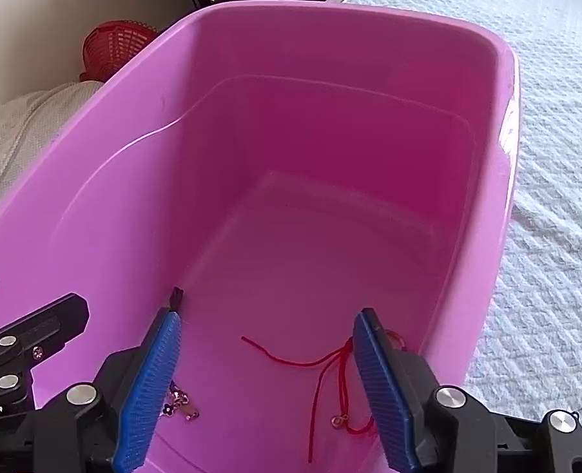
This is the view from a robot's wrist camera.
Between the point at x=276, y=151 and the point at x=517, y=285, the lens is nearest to the point at x=517, y=285.
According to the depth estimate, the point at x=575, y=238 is thirty centimetres from the camera.
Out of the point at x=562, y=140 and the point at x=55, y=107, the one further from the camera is the point at x=55, y=107.
